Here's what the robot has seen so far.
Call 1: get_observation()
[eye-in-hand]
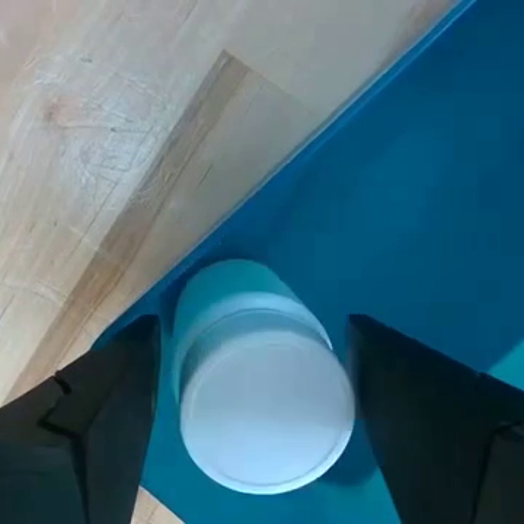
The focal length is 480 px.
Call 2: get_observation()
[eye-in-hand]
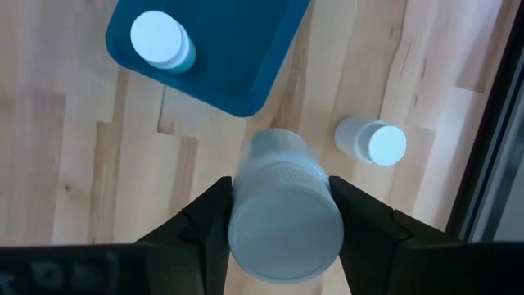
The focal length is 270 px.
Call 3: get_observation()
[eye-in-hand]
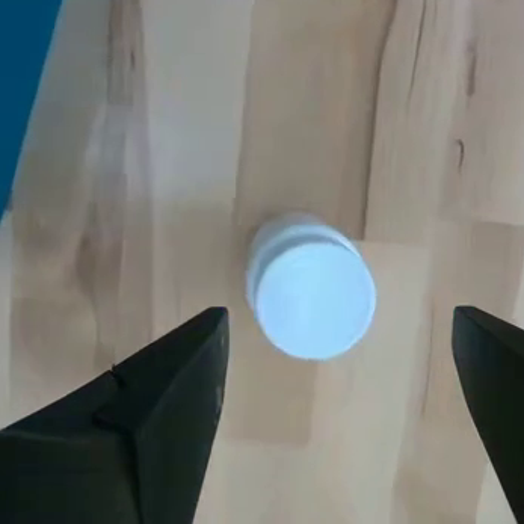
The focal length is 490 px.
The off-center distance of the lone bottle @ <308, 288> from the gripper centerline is 0.9 cm left.
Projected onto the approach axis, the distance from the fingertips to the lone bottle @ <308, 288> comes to 3.3 cm.
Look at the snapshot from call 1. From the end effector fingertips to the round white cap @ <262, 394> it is 3.1 cm.
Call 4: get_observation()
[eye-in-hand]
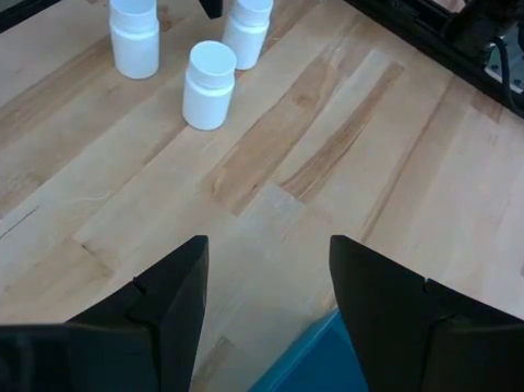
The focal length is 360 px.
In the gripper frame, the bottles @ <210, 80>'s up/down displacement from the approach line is 4.2 cm up.
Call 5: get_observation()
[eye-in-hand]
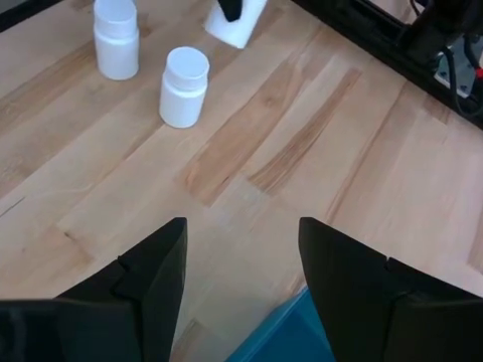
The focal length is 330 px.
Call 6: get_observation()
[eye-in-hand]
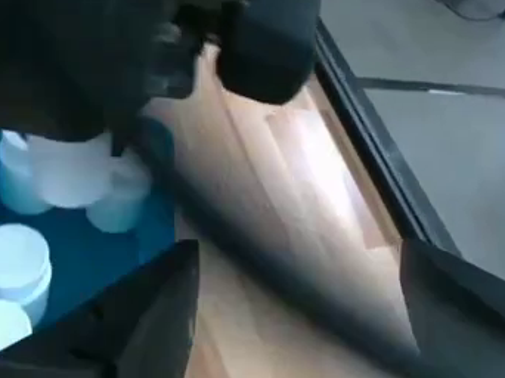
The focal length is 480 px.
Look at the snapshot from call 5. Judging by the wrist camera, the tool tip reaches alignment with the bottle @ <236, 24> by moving up.
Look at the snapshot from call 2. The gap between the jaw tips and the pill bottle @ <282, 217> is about 3.2 cm.
